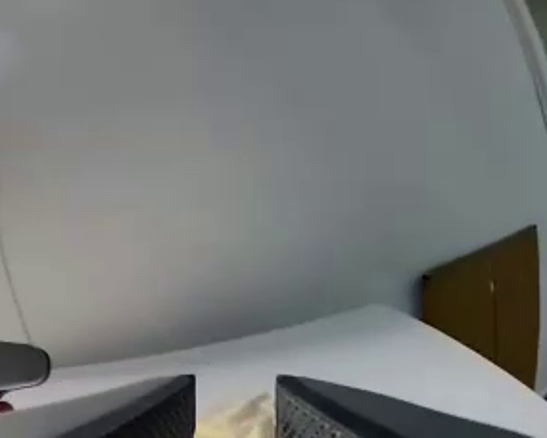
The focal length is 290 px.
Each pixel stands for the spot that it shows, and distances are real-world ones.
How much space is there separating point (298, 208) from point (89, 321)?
58.4cm

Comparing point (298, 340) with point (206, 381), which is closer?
point (206, 381)

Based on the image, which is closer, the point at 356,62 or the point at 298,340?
the point at 298,340

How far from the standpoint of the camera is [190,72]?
649 mm

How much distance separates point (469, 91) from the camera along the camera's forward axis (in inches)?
33.28

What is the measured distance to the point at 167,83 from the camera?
25.10 inches

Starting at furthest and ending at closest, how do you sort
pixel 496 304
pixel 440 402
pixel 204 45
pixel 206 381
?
1. pixel 496 304
2. pixel 204 45
3. pixel 206 381
4. pixel 440 402

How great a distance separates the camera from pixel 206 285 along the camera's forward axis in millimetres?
651

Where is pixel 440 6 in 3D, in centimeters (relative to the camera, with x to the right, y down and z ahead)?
(59.3, -73.7, 83.3)

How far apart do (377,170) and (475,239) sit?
16.57 inches

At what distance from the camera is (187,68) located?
25.47 inches

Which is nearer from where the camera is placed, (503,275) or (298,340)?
(298,340)

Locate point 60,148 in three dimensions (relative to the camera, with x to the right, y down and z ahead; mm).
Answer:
(-508, -178, 583)

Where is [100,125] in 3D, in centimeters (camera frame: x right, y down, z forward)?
(-40.5, -22.8, 60.4)

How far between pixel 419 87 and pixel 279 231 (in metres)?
0.605

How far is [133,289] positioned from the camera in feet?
2.015

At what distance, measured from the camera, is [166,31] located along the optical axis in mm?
634

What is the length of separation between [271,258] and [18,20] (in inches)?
37.88

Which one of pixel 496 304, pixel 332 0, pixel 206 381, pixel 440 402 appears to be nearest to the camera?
pixel 440 402

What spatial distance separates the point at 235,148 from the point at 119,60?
1.209ft

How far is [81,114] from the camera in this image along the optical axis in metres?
0.593

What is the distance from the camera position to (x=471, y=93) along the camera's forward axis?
84.7cm

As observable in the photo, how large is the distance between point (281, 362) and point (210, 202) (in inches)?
15.02
